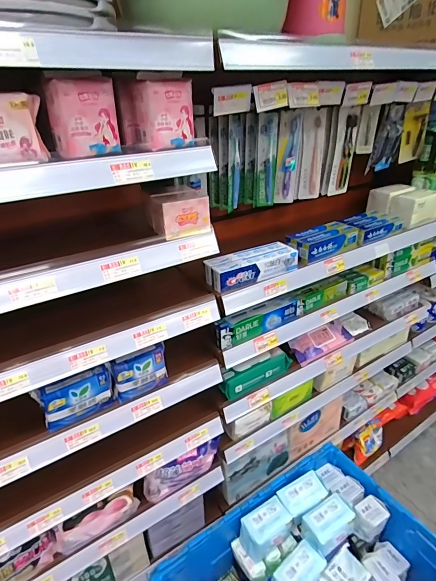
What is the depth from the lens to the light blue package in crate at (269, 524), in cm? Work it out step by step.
Edges: (242, 546), (288, 511)
Actual span across the line of sight ≈ 14.1 cm
Apparent span = √((288 - 242)² + (546 - 511)²) = 58 px
Focal length ≈ 360 px
Distance from the camera = focal length × actual span / apparent span = 360 × 14.1 / 58 = 87.5 cm
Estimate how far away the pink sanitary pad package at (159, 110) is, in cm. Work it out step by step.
Edges: (118, 113), (193, 113)
Actual span across the line of sight ≈ 12.5 cm
Apparent span = 193 - 118 = 75 px
Distance from the camera = focal length × actual span / apparent span = 360 × 12.5 / 75 = 60.0 cm
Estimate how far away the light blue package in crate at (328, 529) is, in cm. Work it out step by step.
Edges: (309, 542), (348, 505)
Actual span across the line of sight ≈ 13.2 cm
Apparent span = √((348 - 309)² + (542 - 505)²) = 54 px
Distance from the camera = focal length × actual span / apparent span = 360 × 13.2 / 54 = 88.0 cm
